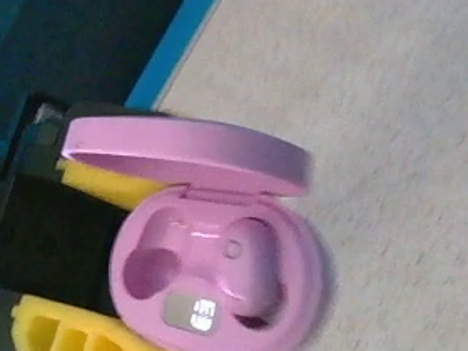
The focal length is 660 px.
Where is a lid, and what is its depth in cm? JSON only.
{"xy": [208, 154], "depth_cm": 12.5}
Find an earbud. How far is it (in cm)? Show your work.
Pixel: (248, 266)
Edges: (244, 220), (249, 318)
Span in pixels = √((249 - 244)² + (318 - 220)²) = 98 px
Real span ≈ 2.2 cm
Depth = focal length × real span / span in pixels = 660 × 2.2 / 98 = 14.8 cm
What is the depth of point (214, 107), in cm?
67.7
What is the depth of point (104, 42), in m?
0.80
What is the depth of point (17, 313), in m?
0.18
